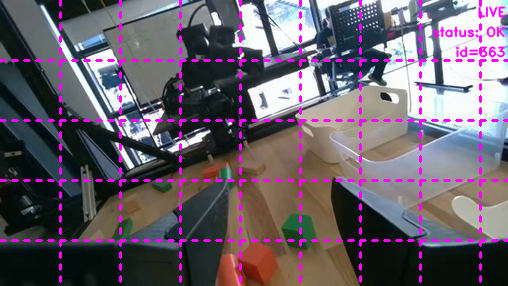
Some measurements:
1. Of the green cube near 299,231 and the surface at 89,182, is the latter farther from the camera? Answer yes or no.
yes
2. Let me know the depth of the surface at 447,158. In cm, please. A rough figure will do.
31
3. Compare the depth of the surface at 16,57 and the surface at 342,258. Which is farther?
surface at 16,57
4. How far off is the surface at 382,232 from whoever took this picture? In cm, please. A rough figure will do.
7
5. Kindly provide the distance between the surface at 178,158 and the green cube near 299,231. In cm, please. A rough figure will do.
51
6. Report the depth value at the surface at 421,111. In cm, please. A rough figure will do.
51
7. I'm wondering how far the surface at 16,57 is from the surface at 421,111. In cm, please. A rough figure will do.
91
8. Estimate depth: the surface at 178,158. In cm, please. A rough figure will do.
73
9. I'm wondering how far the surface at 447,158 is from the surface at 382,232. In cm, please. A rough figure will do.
31
